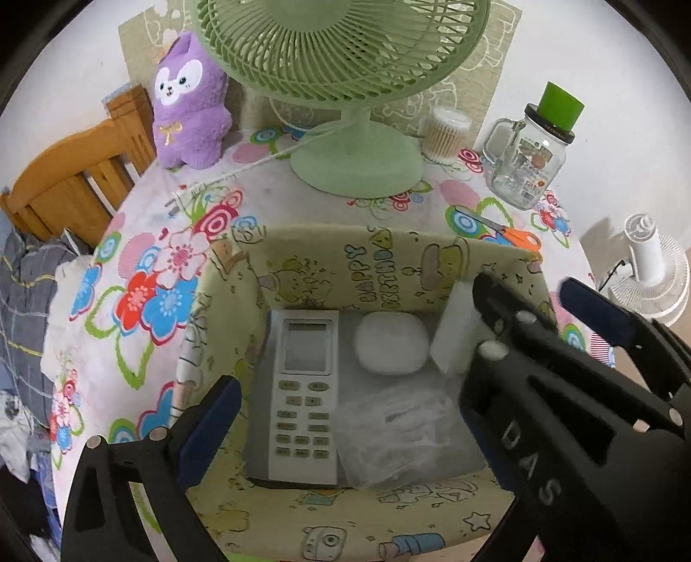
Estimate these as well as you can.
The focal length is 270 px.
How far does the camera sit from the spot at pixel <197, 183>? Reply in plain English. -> About 11 inches from the camera.
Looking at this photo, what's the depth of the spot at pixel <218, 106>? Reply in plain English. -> I'd say 10 inches.
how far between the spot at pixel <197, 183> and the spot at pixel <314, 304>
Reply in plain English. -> ~10 inches
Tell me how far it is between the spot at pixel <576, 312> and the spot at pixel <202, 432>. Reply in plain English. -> 7 inches
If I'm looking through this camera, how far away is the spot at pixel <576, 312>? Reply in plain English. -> Roughly 4 inches.
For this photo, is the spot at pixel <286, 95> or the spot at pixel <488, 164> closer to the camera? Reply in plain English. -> It's the spot at pixel <286, 95>.
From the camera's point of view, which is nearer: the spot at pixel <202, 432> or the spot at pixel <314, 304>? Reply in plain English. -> Should be the spot at pixel <202, 432>.
